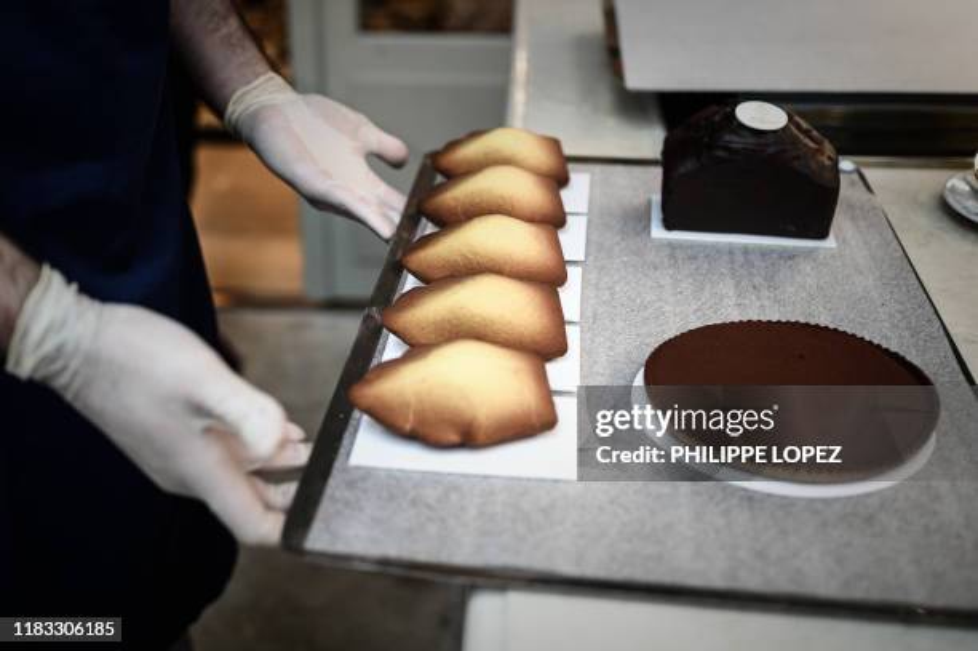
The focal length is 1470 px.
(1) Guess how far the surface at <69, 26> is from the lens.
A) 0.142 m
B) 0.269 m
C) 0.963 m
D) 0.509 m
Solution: C
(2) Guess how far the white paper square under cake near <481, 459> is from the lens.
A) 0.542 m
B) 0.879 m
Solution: B
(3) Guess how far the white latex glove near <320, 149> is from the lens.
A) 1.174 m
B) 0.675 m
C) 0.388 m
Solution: A
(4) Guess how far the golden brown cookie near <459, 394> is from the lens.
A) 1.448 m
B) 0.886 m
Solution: B
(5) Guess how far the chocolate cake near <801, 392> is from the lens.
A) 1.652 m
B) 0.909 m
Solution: B
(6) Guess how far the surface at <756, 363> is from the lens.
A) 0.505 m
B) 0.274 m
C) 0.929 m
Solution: C
